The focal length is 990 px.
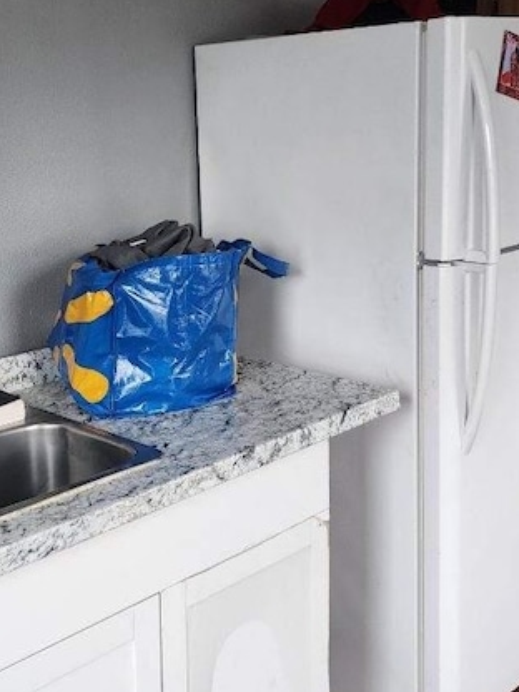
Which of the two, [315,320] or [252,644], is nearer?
[252,644]

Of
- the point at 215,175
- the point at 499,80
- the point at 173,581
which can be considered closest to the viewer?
the point at 173,581

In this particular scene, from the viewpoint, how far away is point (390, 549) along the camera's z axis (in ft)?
7.34

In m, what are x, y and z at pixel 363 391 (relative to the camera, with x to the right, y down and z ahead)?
(0.21, 0.09, 2.05)

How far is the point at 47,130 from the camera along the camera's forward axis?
2110mm

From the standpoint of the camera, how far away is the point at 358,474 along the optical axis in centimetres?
227

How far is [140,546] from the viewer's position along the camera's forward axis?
1593mm

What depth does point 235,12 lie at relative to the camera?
8.18ft

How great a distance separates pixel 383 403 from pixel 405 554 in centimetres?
39

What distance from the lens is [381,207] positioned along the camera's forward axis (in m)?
2.07

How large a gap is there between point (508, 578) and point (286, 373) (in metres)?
0.69

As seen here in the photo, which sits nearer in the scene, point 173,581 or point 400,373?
point 173,581

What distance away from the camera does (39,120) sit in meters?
2.09

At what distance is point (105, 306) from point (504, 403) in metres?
0.92

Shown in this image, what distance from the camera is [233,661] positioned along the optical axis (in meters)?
1.83

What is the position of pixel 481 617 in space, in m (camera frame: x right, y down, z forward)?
(0.48, 0.59, 2.27)

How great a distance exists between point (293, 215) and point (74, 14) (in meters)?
0.67

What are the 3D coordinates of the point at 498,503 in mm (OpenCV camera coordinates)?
(517, 340, 2259)

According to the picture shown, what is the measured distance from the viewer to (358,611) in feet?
7.67

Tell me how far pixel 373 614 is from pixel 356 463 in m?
0.34

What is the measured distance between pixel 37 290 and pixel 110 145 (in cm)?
39

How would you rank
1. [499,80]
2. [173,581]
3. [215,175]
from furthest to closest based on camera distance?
1. [215,175]
2. [499,80]
3. [173,581]
